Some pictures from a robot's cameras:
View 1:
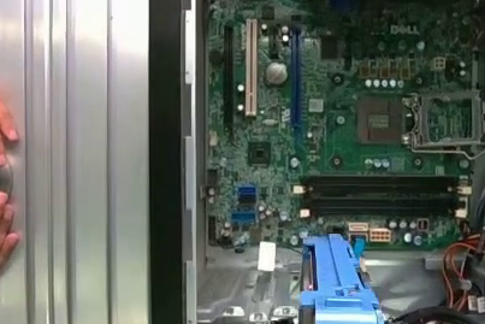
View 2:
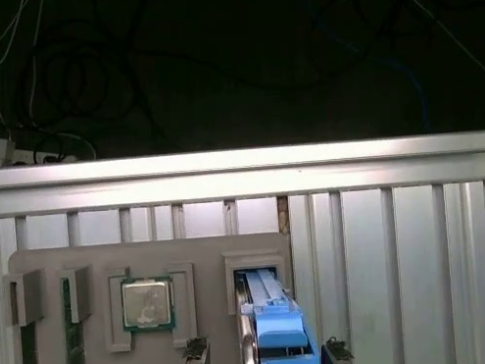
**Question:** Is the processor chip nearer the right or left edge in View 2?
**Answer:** left

